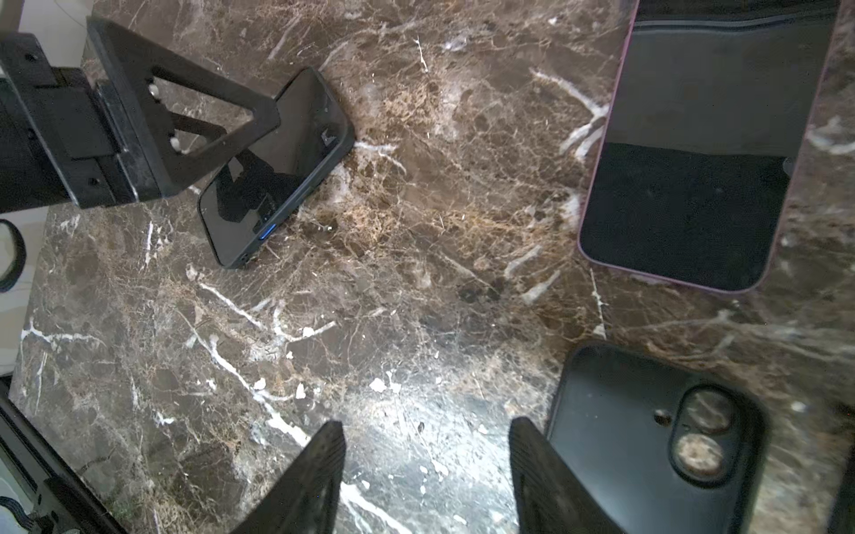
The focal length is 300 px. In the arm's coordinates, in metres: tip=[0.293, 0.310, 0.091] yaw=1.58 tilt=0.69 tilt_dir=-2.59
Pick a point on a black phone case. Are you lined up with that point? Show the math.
Black phone case: pixel (607, 436)
Going straight down, the gripper lands at: (479, 376)
Error right in the image ≈ 0.060 m
Error up in the image ≈ -0.021 m
Image right, in the arm's axes = (cos(yaw), sin(yaw)) = (cos(1.58), sin(1.58)) = (-0.009, 1.000)
Image up, in the arm's axes = (-sin(yaw), cos(yaw)) = (-1.000, -0.009)
Move = error right × image right + error up × image up = 0.060 × (-0.009, 1.000) + (-0.021) × (-1.000, -0.009) = (0.020, 0.060) m
New position = tip + move = (0.293, 0.310) + (0.020, 0.060) = (0.313, 0.370) m
Length of the move = √(0.020² + 0.060²) = 0.063 m
Lined up (within 0.02 m)? 0.063 ≥ 0.02, so no
